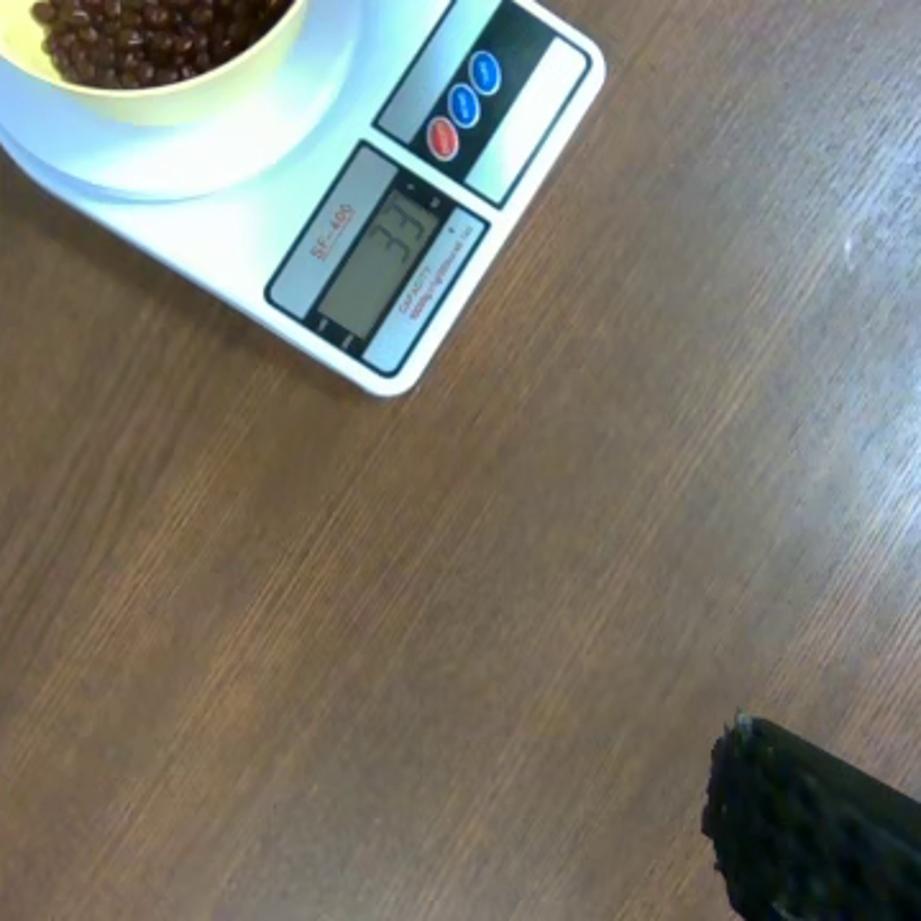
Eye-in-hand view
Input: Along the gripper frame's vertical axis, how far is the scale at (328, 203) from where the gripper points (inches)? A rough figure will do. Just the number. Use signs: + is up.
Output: 1
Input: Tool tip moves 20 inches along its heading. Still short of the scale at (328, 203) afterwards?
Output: No
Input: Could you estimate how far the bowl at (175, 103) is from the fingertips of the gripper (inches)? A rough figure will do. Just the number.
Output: 8
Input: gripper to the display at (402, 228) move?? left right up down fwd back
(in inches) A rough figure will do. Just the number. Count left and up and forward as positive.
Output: [-1, 1, 9]
